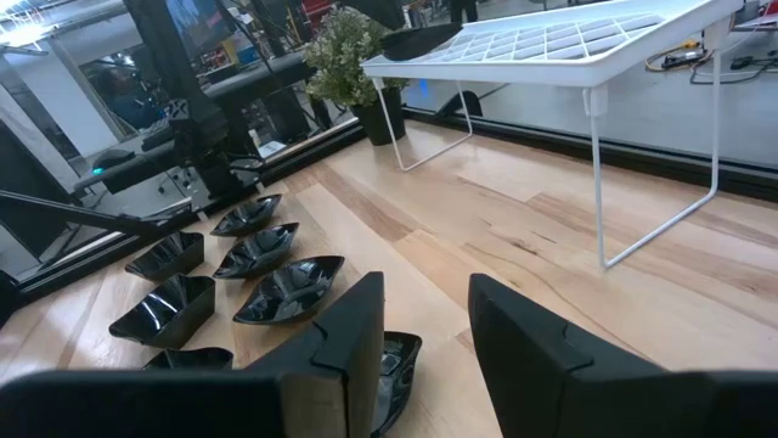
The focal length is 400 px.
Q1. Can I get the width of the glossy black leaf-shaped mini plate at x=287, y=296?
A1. ~8.9cm

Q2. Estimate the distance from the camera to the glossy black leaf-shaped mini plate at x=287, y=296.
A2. ~35.6cm

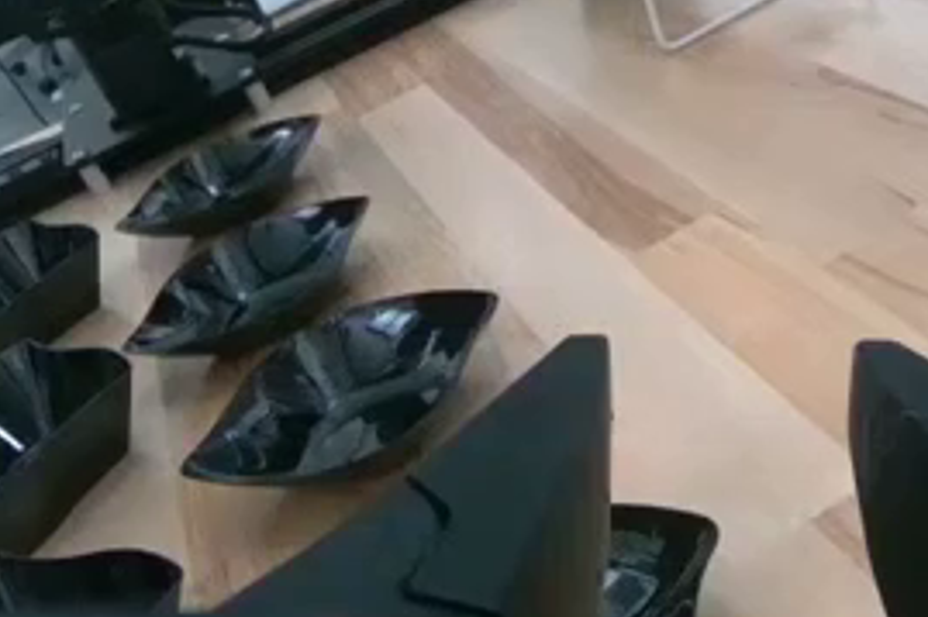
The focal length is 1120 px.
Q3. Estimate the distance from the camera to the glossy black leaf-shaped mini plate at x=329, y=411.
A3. ~35.6cm

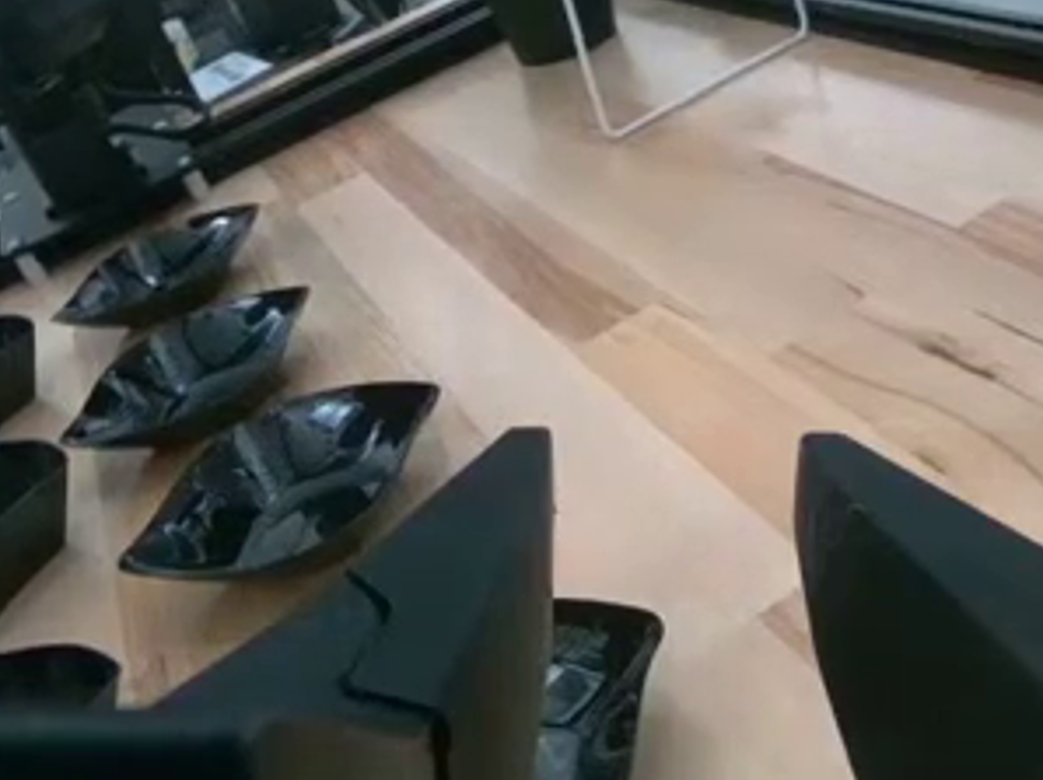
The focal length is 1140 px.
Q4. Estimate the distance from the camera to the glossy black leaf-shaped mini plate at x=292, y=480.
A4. ~36.1cm

